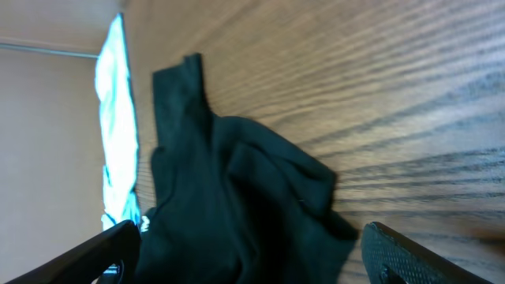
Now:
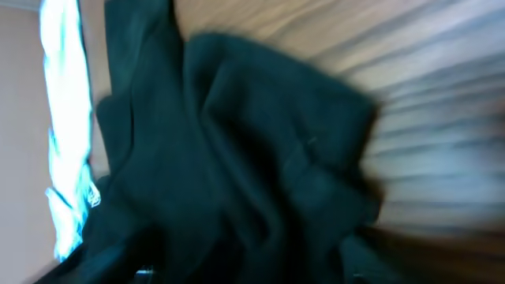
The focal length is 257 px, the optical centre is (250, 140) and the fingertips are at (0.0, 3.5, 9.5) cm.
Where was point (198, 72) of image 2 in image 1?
[222, 144]
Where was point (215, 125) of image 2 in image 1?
[231, 185]
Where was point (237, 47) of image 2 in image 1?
[249, 129]
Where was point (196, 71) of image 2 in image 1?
[221, 143]
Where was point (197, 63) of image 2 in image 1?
[222, 137]
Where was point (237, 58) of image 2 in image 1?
[249, 137]
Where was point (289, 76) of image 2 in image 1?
[282, 155]
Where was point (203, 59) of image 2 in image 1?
[225, 133]
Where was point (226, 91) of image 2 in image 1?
[241, 159]
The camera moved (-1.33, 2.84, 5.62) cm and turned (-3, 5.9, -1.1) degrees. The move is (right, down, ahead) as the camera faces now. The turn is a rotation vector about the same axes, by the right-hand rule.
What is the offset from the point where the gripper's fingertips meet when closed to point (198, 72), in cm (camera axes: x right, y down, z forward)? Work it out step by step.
Match in image 1: (222, 144)
Lens distortion: small
With the camera's turn undone = (222, 144) rotated by (3, -5.9, 1.1) degrees = (195, 130)
Shift in y = 130 - 72 = 58 px
Pixels from centre = 130 - 140 = -10 px
Depth = (focal length * move down - pixels from centre * move ahead) / shift = (257 * 2.84 - (-10) * 5.62) / 58 = (729.88 - (-56.2)) / 58 = 786.08 / 58 = 13.6 cm
Right of the camera = (x - centre x) * depth / focal length = (198 - 250) * 13.6 / 257 = -2.8 cm
Down from the camera = (y - centre y) * depth / focal length = (72 - 140) * 13.6 / 257 = -3.6 cm
Offset = (right, down, depth) - fingertips = (-2.8, -3.6, 13.6) - (0.0, 3.5, 9.5) = (-2.8, -7.1, 4.1) cm
Between the fingers? no
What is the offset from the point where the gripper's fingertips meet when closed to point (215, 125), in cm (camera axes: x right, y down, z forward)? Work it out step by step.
Match in image 1: (231, 185)
Lens distortion: small
With the camera's turn undone = (231, 185) rotated by (3, -5.9, 1.1) degrees = (204, 171)
Shift in y = 171 - 125 = 46 px
Pixels from centre = 171 - 140 = 31 px
Depth = (focal length * move down - pixels from centre * move ahead) / shift = (257 * 2.84 - 31 * 5.62) / 46 = (729.88 - 174.22) / 46 = 555.66 / 46 = 12.1 cm
Right of the camera = (x - centre x) * depth / focal length = (215 - 250) * 12.1 / 257 = -1.6 cm
Down from the camera = (y - centre y) * depth / focal length = (125 - 140) * 12.1 / 257 = -0.7 cm
Offset = (right, down, depth) - fingertips = (-1.6, -0.7, 12.1) - (0.0, 3.5, 9.5) = (-1.6, -4.2, 2.6) cm
Between the fingers? no
